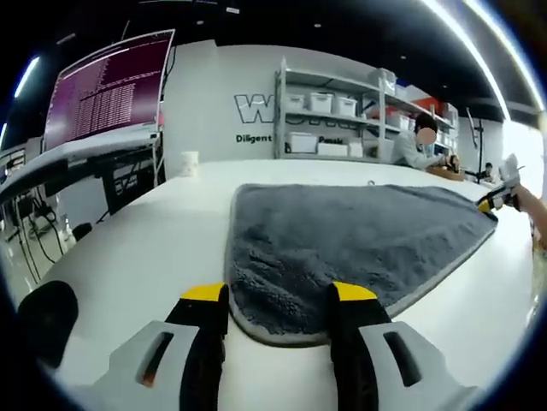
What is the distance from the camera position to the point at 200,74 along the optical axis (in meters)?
1.993

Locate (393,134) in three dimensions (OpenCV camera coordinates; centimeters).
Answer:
(214.5, -130.6, 265.2)

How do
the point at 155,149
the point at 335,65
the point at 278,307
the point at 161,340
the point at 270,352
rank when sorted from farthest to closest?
the point at 335,65 → the point at 155,149 → the point at 278,307 → the point at 270,352 → the point at 161,340

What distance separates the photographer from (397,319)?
0.285ft

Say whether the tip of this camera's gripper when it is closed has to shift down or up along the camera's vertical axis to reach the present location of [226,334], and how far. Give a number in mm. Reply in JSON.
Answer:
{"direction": "down", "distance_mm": 28}

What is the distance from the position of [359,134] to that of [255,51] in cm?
224.3

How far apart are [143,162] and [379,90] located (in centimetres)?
351.2

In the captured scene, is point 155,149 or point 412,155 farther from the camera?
point 155,149

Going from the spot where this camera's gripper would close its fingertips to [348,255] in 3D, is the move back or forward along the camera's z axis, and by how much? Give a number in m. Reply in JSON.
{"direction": "forward", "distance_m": 0.033}

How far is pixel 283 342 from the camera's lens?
8.4cm

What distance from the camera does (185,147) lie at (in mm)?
2298

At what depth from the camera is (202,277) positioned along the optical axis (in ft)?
0.449

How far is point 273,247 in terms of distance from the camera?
0.560 ft

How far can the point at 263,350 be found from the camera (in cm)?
7.9

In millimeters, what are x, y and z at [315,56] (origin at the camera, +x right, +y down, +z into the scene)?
(649, -2480, 2242)

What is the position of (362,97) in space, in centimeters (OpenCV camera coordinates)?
(151.6, -190.4, 253.5)

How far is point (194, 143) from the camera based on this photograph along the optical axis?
2334 millimetres

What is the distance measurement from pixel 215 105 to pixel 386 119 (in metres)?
2.844

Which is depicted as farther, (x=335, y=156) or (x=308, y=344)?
(x=335, y=156)

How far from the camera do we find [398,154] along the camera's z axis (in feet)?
4.461

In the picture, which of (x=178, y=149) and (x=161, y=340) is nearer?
(x=161, y=340)

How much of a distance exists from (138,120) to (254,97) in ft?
8.491

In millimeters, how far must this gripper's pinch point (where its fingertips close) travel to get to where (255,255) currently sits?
38

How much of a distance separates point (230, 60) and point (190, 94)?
0.810 m

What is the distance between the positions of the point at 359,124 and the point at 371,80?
2.896 ft

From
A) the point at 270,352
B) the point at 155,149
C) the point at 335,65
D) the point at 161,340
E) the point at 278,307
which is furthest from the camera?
the point at 335,65

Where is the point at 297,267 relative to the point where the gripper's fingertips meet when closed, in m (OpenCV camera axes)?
(0.020, 0.001, 0.019)
